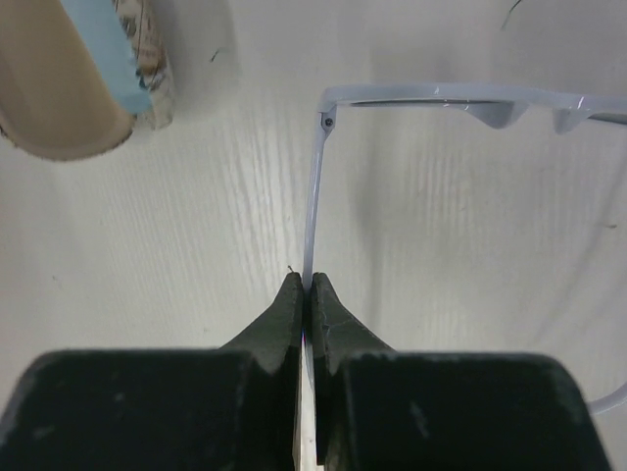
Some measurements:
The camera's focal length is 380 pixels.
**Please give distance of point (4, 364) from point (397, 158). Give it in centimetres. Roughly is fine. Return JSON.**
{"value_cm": 31}

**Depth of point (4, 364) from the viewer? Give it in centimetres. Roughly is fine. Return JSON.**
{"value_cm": 28}

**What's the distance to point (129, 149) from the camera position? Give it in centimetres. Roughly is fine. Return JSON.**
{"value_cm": 21}

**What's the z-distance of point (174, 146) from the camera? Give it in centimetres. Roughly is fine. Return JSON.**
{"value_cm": 21}

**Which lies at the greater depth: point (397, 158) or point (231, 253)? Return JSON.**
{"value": "point (231, 253)"}

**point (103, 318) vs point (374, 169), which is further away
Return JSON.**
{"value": "point (103, 318)"}

